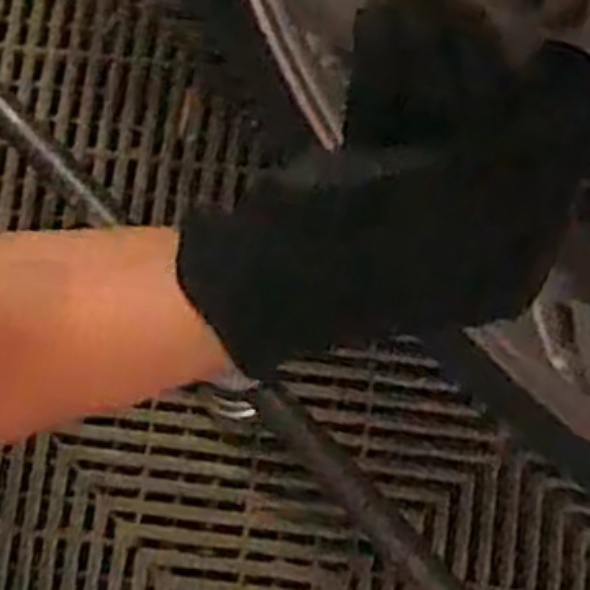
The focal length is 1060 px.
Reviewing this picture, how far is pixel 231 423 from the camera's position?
597 mm

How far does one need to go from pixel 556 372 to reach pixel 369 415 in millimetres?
133

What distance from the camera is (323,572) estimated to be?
578 mm

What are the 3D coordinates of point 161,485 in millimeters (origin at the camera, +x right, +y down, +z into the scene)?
(-76, 108, 588)

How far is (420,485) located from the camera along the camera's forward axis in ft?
1.946

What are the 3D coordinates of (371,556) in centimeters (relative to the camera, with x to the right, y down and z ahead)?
(4.2, 14.6, 58.1)

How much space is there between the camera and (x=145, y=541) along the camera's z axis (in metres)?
0.578

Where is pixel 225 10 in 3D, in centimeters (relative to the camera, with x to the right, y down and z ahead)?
(-4.3, -17.1, 65.2)

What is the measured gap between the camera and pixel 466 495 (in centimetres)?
59.4

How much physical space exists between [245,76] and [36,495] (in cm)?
27.5

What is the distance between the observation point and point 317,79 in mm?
502

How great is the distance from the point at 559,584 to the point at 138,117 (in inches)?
14.30

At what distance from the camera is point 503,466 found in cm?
60.2

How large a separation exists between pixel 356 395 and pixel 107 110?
22.6 centimetres

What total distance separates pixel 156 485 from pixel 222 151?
0.199 m

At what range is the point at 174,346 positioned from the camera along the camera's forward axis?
324 millimetres

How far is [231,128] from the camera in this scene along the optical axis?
0.632 m
